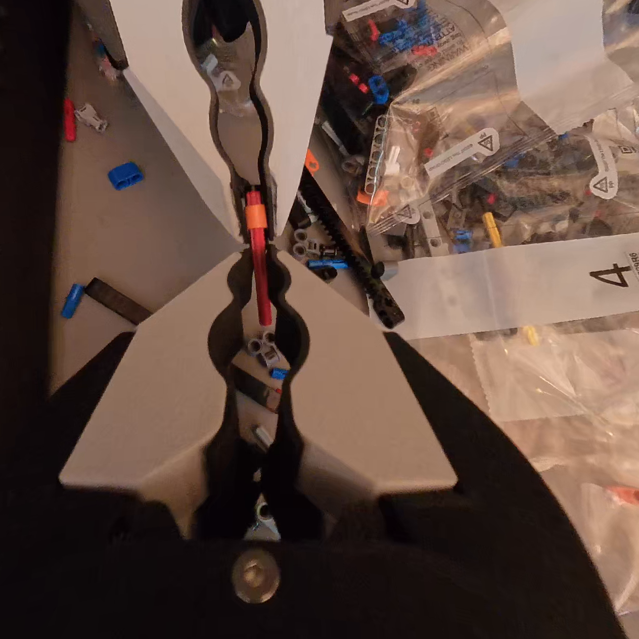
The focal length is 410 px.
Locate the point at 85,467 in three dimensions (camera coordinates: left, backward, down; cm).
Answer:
(3.8, -6.2, 2.4)

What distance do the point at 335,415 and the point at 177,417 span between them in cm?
2.9

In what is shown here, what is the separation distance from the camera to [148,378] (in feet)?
0.257

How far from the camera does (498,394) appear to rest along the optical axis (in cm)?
21.6

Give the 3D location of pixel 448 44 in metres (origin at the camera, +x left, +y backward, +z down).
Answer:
(-0.060, -0.199, -0.133)

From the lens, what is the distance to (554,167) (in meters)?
0.226

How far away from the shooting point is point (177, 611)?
0.047 metres

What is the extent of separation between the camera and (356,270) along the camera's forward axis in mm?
209

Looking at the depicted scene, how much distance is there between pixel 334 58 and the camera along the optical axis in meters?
0.213

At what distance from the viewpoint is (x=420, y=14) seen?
208 millimetres

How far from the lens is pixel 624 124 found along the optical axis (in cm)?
24.3

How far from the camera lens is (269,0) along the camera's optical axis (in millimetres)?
112

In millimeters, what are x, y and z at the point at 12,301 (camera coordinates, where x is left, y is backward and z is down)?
(123, -146, -7)

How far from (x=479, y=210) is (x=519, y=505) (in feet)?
0.617
